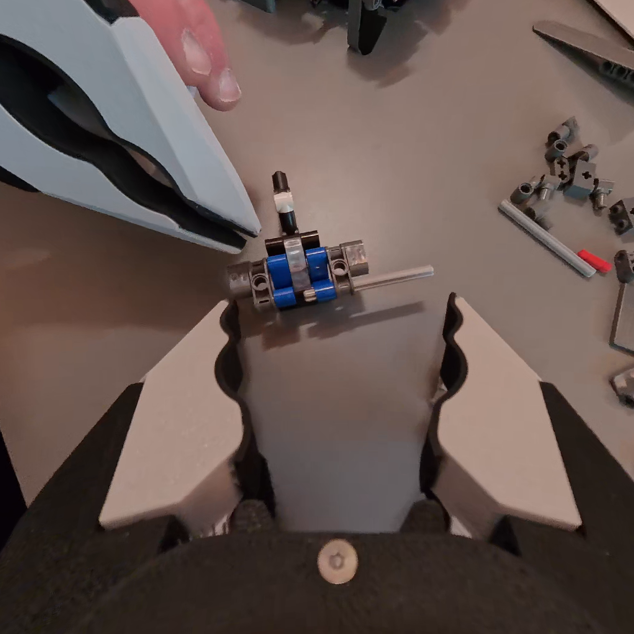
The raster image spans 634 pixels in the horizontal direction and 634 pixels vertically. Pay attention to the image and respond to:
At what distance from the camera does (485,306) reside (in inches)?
6.09

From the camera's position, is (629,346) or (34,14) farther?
(629,346)

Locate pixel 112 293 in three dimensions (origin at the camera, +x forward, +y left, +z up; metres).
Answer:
(0.165, 0.094, 0.010)

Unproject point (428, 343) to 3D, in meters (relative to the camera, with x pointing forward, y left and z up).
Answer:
(0.151, -0.052, -0.012)

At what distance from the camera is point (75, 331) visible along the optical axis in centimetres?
16.1

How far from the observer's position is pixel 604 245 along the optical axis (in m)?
0.160

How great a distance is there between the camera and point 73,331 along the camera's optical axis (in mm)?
161

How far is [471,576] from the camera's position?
4.5 cm

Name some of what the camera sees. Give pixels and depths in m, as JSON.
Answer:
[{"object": "flat grey plate", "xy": [633, 322], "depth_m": 0.145}, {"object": "dark wedge", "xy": [618, 65], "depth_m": 0.179}, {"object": "thin grey axle", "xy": [396, 276], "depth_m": 0.144}]

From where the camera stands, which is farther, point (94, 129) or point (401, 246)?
point (401, 246)

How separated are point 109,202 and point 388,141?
13.7 centimetres

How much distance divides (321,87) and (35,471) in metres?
0.230

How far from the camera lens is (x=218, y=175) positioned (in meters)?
0.115

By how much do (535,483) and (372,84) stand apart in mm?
211

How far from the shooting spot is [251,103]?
193 mm

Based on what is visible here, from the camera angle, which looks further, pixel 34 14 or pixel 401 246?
pixel 401 246

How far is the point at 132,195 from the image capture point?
0.118 m

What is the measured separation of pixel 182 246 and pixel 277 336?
0.214ft
